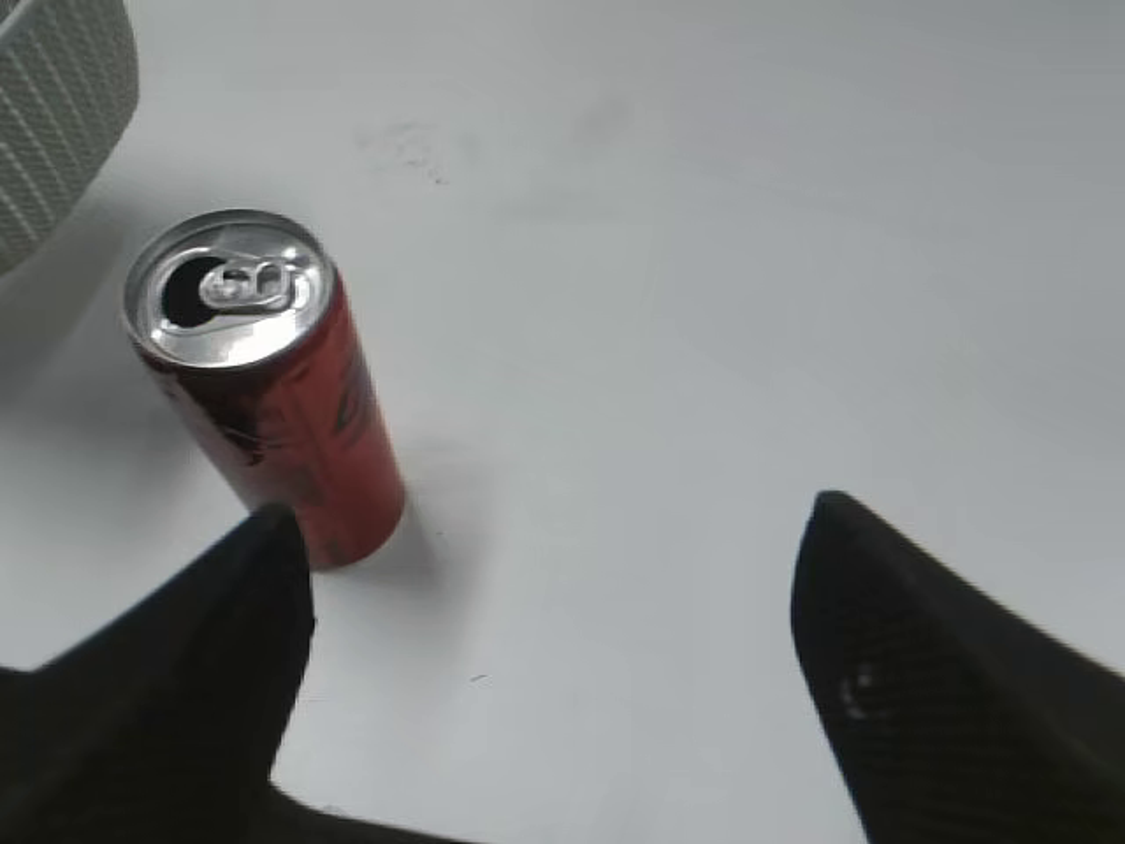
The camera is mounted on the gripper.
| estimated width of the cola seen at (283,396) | 5.3 centimetres. |
